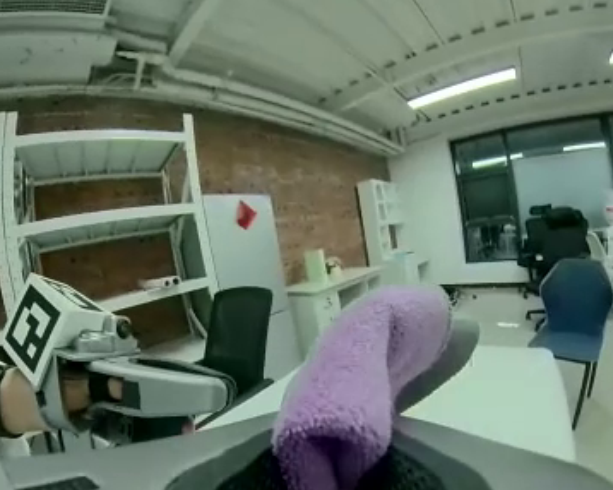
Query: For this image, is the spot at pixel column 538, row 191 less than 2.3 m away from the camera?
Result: No
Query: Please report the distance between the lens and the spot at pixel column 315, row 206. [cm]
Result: 330.0 cm
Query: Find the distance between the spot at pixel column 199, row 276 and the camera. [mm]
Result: 1656 mm
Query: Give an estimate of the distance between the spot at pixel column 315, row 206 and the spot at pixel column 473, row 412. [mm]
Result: 3060 mm
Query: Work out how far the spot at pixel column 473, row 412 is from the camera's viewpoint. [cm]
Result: 35.0 cm
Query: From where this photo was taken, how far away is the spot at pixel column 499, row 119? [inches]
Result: 132.4 in
